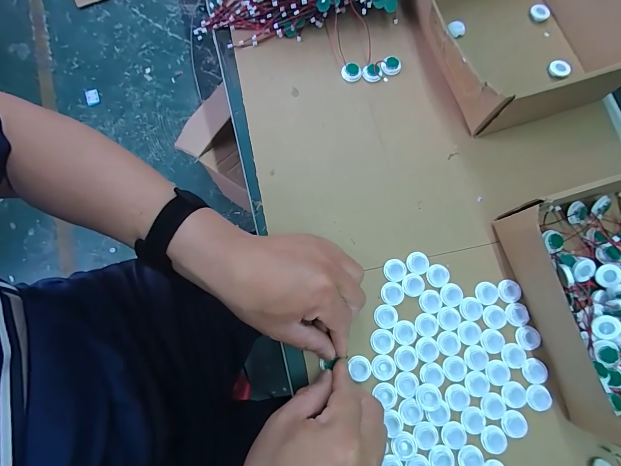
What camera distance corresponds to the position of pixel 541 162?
353mm

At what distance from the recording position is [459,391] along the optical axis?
300mm

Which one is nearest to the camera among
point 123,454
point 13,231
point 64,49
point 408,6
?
point 123,454

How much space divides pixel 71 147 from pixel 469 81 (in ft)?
1.254

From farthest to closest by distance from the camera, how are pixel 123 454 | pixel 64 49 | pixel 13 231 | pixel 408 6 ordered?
pixel 64 49
pixel 13 231
pixel 408 6
pixel 123 454

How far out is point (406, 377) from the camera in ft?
0.987

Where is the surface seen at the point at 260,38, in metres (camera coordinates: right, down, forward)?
(-0.060, -0.230, 0.379)

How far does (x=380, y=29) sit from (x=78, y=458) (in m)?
0.522

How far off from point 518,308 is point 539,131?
20.1 cm

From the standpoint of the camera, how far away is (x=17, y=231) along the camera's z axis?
3.355 ft

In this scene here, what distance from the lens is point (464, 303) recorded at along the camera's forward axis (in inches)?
12.51

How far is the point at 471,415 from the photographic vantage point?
0.296 m

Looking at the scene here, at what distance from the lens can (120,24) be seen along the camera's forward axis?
1.197 metres

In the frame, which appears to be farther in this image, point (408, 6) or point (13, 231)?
point (13, 231)

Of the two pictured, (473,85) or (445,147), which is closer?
(473,85)

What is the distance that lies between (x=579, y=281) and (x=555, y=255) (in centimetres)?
3.1

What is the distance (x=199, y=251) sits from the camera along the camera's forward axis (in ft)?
0.846

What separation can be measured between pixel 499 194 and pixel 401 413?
247 mm

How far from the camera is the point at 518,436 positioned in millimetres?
292

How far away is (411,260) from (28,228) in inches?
48.69

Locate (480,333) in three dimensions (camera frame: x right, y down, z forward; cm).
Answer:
(16.6, 9.8, 31.2)

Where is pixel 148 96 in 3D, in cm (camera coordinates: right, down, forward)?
(-58.5, -49.4, 115.4)

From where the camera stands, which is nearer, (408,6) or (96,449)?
(96,449)
